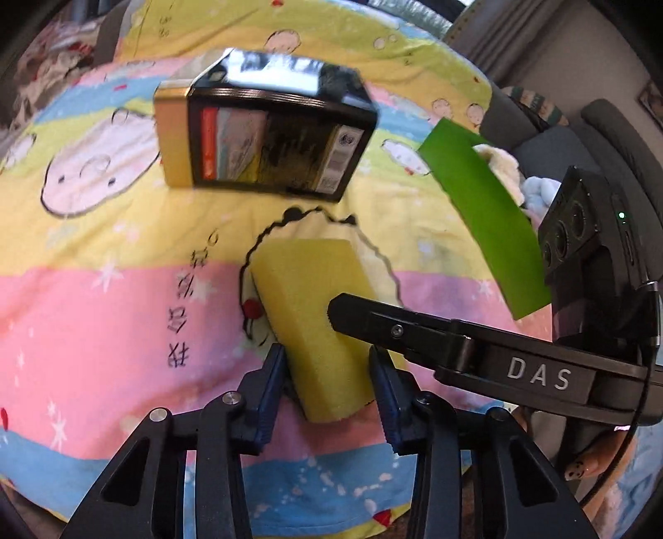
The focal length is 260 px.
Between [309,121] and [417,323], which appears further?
[309,121]

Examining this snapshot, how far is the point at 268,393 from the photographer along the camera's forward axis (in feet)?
0.263

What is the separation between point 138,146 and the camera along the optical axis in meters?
0.171

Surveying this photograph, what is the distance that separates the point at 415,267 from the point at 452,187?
0.155 meters

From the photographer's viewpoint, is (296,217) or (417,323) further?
(296,217)

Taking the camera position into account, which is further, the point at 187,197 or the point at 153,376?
the point at 187,197

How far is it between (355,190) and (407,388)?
19.3cm

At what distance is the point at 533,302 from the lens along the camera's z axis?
0.207m

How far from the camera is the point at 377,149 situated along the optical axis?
11.26 inches

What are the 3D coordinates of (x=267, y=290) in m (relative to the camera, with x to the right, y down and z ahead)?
(-0.030, 0.003, 0.121)

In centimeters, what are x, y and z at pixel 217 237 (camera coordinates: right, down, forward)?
(-7.6, -3.2, 16.2)

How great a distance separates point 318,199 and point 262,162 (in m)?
0.059

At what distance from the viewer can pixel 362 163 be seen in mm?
258

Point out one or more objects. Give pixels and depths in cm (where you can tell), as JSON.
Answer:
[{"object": "yellow sponge", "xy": [319, 315], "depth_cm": 11.4}, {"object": "green bin wall", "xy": [485, 207], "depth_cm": 24.6}, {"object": "cartoon-print bedsheet", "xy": [104, 299]}]

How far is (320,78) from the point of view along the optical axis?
13.8cm

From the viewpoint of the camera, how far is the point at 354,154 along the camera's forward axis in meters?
0.157

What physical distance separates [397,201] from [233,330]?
200 millimetres

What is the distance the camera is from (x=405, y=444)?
6.2cm
